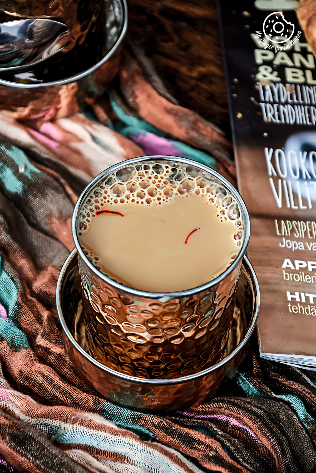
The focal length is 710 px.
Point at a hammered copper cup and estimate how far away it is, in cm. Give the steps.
Position in the image: (157, 314)
Endpoints: (149, 377), (174, 157)
Span in the image = sqrt((174 - 149)^2 + (377 - 157)^2) = 221 px
Physical span: about 9.1 cm
Distance = focal length * physical span / span in the image = 710 * 9.1 / 221 = 29.2 cm
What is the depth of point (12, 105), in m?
0.394
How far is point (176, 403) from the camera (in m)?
0.320
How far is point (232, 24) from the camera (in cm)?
44.2
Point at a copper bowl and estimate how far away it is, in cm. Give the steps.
Position in the image: (155, 387)
Endpoints: (65, 345), (245, 354)
Span in the image = sqrt((245 - 65)^2 + (354 - 345)^2) = 180 px
Physical span: about 8.1 cm
Distance = focal length * physical span / span in the image = 710 * 8.1 / 180 = 31.9 cm
